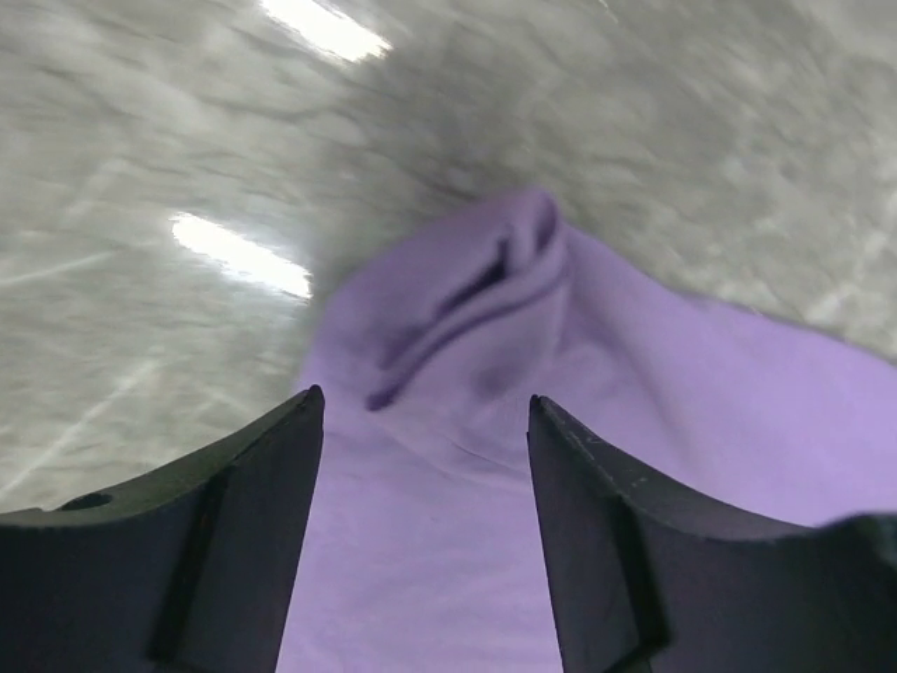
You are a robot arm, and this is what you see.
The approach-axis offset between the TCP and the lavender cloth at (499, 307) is 4.6 centimeters.
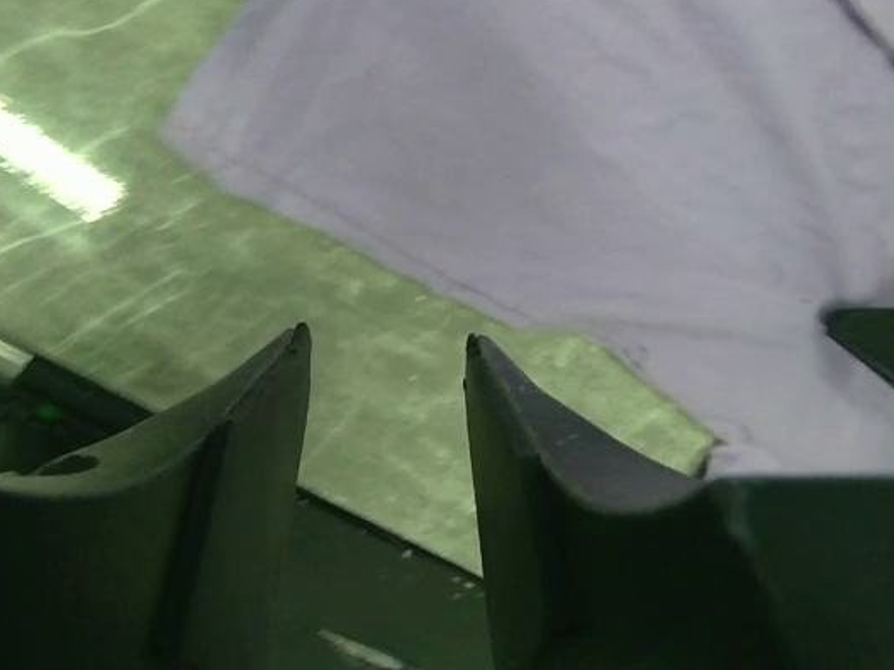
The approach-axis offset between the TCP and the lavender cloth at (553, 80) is 19.9 centimeters.
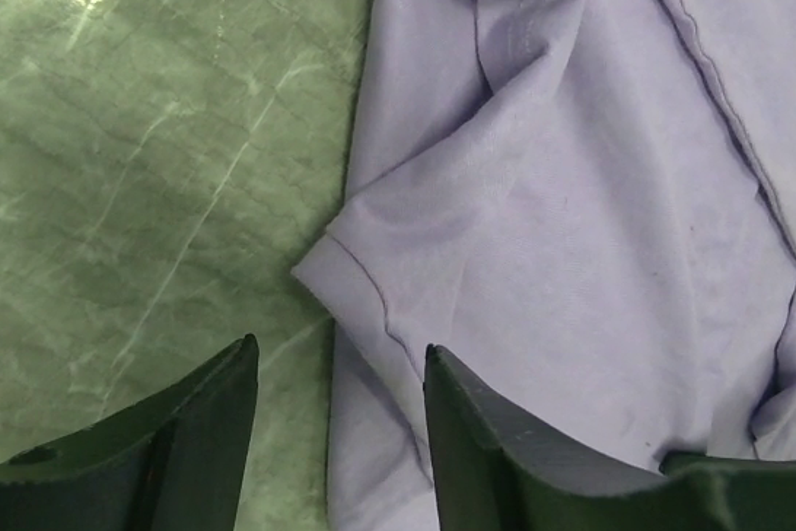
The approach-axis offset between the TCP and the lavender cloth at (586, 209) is 9.2 centimeters.
